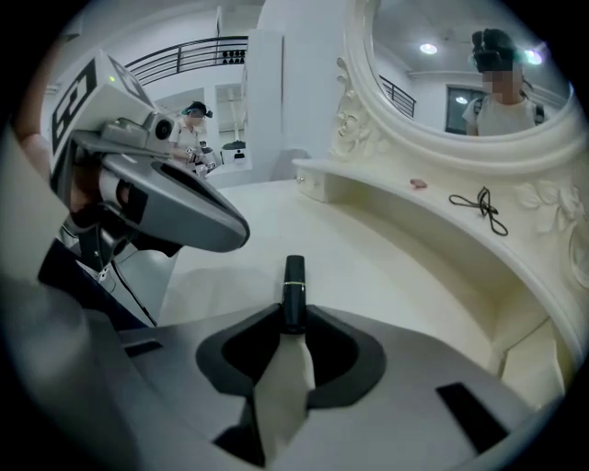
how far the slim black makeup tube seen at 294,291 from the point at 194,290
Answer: 114 mm
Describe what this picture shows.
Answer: A gripper holds a small dark tube over a cream-white vanity table with an ornate mirror, while a second gripper device is visible at the left.
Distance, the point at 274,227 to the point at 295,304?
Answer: 152 mm
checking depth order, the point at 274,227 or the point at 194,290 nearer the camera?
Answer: the point at 194,290
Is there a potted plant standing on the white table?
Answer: No, there isn't one.
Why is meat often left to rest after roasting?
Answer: Resting helps the meat keep its juices when it is cut.
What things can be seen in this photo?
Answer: Grippers, a dark tube, a vanity table, a mirror, a cord, people and a railing
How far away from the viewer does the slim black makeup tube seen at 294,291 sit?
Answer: 116 mm
